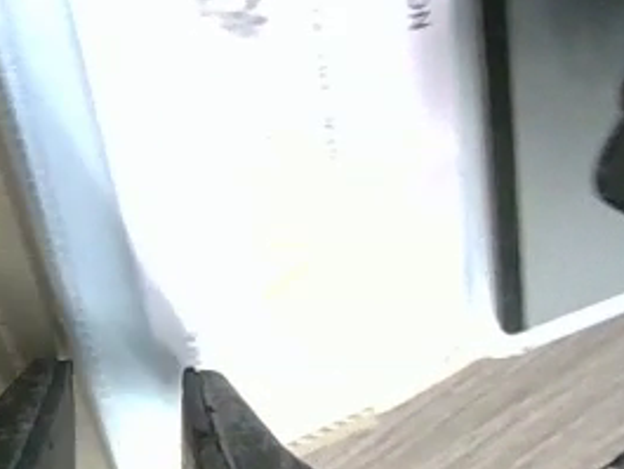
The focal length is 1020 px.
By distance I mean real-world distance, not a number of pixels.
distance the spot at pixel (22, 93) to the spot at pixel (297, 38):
0.039 m
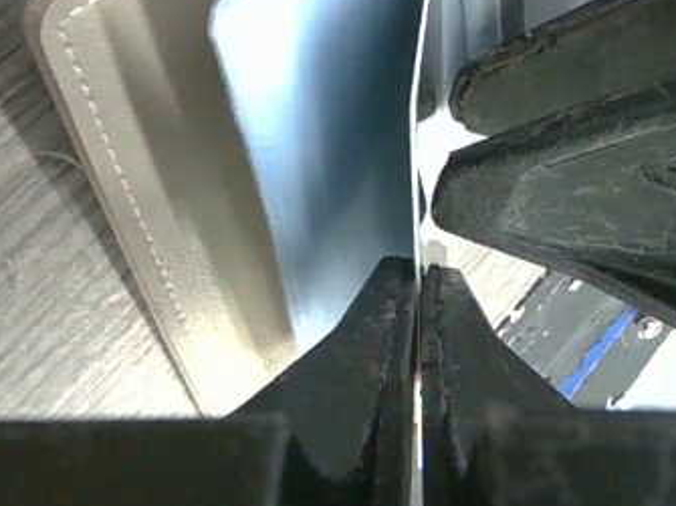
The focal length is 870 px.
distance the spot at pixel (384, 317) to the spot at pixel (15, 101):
0.056 m
